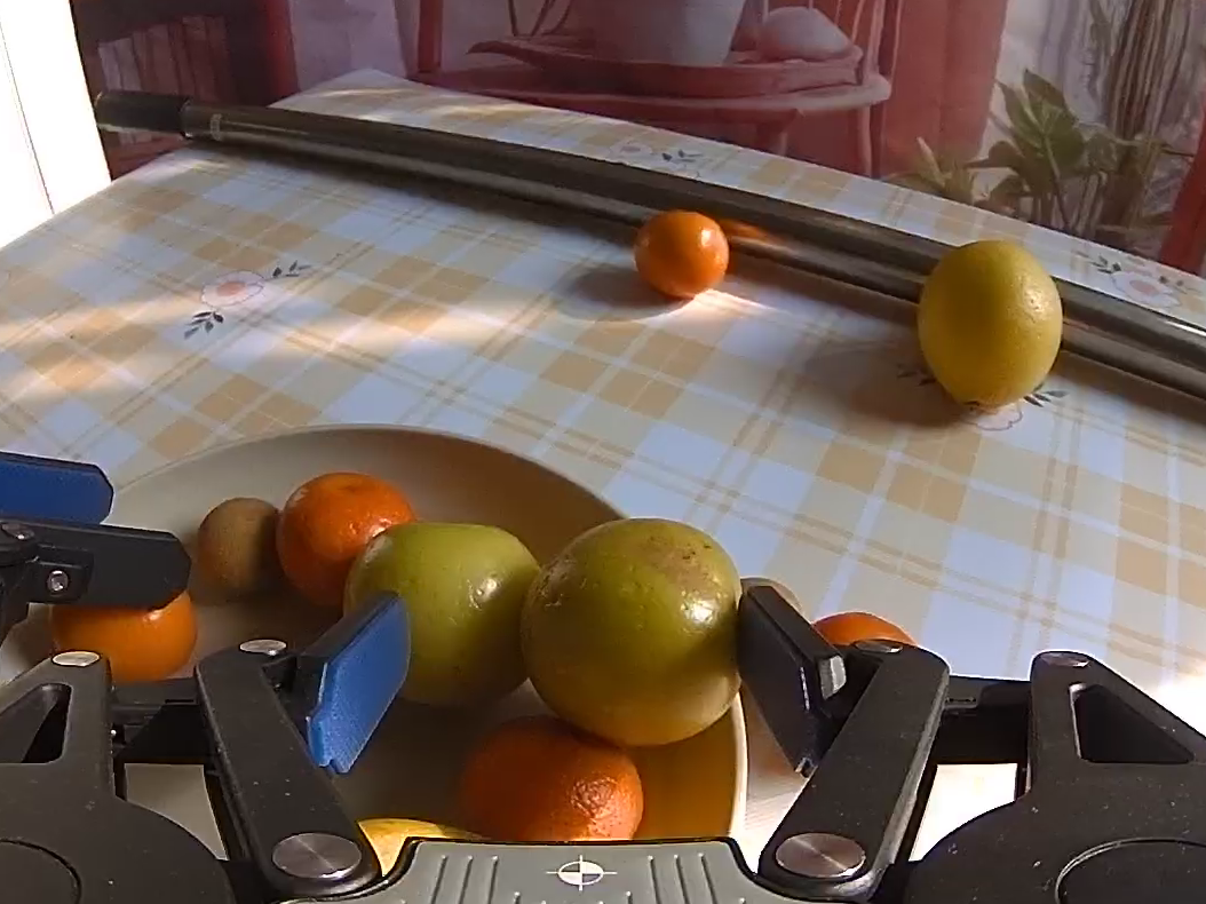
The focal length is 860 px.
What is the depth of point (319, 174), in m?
0.47
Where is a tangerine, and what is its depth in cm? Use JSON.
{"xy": [682, 253], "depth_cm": 33.4}
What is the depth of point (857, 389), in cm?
30.1
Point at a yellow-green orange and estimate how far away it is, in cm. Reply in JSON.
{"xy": [988, 320], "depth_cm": 26.5}
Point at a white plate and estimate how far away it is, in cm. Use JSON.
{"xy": [467, 481], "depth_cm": 23.8}
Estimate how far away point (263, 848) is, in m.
0.06
